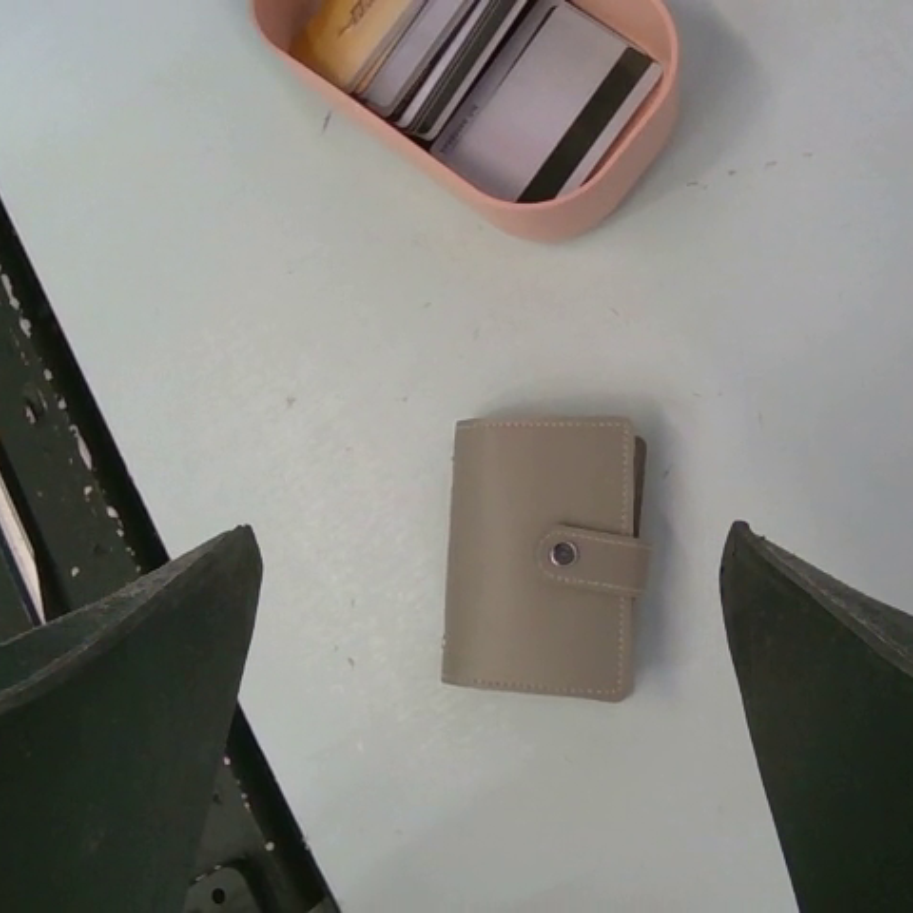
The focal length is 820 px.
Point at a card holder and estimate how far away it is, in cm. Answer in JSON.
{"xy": [546, 569], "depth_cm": 30.5}
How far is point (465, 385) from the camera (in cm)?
35.1
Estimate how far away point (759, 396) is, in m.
0.320
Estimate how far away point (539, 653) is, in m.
0.304
